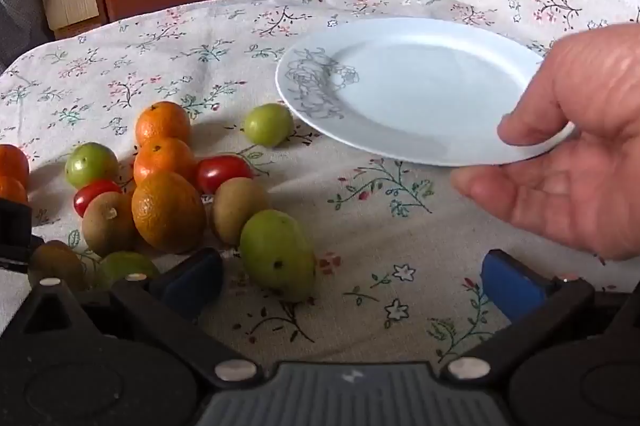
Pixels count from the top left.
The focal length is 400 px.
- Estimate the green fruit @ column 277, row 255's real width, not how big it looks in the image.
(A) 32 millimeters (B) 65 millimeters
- (A)
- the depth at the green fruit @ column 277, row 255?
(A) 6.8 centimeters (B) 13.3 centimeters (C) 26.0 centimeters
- (B)
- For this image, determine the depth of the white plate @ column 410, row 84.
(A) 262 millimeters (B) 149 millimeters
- (A)
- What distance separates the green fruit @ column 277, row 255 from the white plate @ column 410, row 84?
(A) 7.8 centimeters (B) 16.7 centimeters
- (B)
